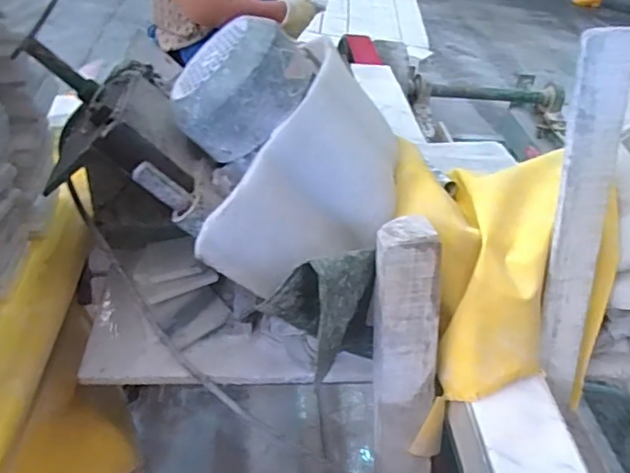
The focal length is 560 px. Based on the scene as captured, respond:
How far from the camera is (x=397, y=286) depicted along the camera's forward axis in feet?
2.00

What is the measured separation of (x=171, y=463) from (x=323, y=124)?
1.18 meters

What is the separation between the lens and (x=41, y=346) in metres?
0.68

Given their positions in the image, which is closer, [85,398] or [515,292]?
[515,292]

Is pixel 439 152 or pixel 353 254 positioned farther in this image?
pixel 439 152

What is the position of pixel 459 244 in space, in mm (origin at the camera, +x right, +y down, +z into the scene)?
(172, 9, 669)

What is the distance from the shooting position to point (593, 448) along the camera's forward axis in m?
1.50

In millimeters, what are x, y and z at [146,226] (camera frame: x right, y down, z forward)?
(-265, -15, 884)

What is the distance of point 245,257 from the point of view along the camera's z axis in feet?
1.90

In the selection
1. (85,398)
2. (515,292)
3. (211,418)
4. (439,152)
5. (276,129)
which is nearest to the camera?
(276,129)

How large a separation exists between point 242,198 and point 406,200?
8.49 inches

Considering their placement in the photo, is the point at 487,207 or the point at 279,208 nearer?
the point at 279,208

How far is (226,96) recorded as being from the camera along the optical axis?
21.72 inches

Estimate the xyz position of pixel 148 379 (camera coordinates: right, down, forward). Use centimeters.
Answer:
(-22.0, 19.0, 74.3)

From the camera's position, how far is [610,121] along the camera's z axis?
0.62 metres

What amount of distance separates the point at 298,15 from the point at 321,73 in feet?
2.83

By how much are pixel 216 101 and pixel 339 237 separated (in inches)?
7.70

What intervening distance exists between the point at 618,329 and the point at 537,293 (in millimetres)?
181

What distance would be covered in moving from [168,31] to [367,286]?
1.09 m

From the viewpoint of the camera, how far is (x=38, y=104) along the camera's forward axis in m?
0.72

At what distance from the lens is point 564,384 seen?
736 mm

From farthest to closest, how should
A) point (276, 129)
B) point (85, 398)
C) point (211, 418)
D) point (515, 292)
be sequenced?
1. point (211, 418)
2. point (85, 398)
3. point (515, 292)
4. point (276, 129)

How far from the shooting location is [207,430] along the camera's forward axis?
4.795 ft
